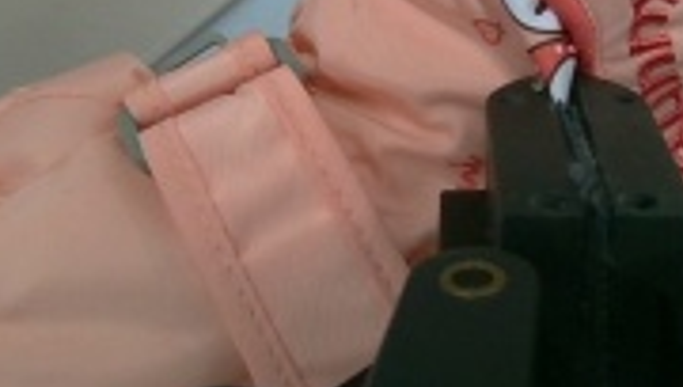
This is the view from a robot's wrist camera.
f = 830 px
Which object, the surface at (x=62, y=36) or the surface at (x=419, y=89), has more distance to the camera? the surface at (x=62, y=36)
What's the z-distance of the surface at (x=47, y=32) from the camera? 162 mm
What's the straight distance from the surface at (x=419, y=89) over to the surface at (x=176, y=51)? 85 mm
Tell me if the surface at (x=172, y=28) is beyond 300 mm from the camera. no
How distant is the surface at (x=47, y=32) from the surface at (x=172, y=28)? 26 mm
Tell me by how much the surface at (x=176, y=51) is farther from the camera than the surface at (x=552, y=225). 110 mm
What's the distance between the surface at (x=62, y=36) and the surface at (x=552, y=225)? 118 mm
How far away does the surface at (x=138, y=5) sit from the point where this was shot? 171 mm
